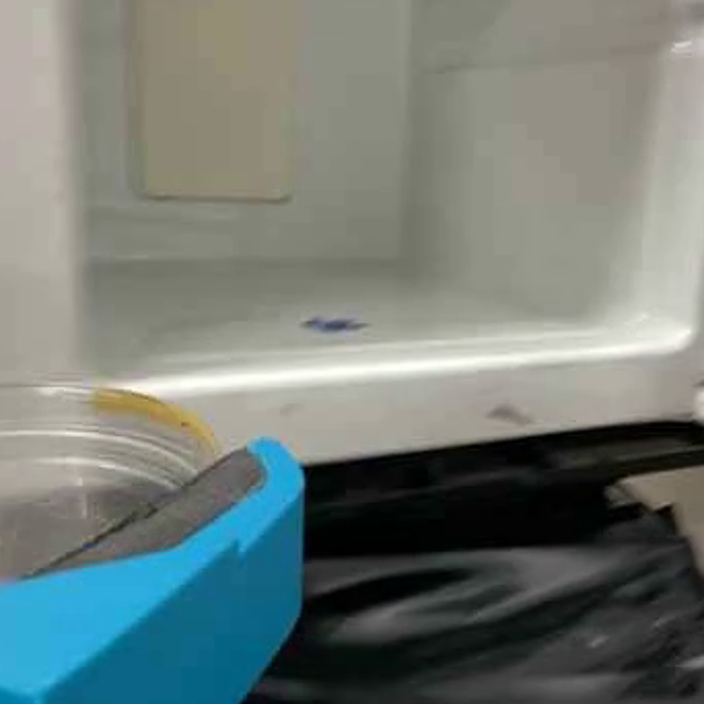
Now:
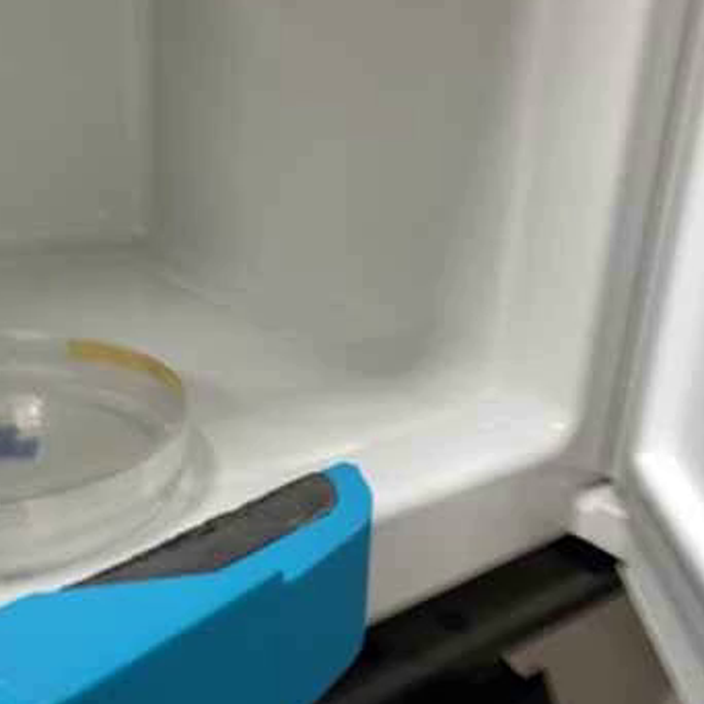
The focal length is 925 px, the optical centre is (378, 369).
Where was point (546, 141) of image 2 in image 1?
[674, 152]
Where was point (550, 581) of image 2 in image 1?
[673, 439]
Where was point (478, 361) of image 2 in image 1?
[629, 299]
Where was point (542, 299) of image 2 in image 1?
[670, 253]
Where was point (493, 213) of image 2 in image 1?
[640, 202]
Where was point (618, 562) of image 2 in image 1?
out of view
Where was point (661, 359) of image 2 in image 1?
out of view
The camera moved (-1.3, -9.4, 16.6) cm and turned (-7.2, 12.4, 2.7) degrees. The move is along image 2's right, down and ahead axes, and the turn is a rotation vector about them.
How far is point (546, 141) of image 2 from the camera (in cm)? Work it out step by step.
Match in image 1: (674, 152)
Lens distortion: small
With the camera's turn undone = (674, 152) rotated by (7.2, -12.4, -2.7) degrees = (458, 28)
Parallax in y = 28 - 141 = -113 px
Pixels from centre = 28 - 369 = -341 px
Depth = (focal length × move down - pixels from centre × move ahead) / parallax = (925 × (-9.4) - (-341) × 16.6) / (-113) = (-8695 - (-5660.6)) / (-113) = -3034.4 / (-113) = 26.9 cm
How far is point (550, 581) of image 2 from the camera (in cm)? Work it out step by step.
Match in image 1: (673, 439)
Lens distortion: small
With the camera's turn undone = (673, 439) rotated by (7.2, -12.4, -2.7) degrees = (463, 313)
Parallax in y = 313 - 581 = -268 px
Pixels from centre = 313 - 369 = -56 px
Depth = (focal length × move down - pixels from centre × move ahead) / parallax = (925 × (-9.4) - (-56) × 16.6) / (-268) = (-8695 - (-929.6)) / (-268) = -7765.4 / (-268) = 29.0 cm
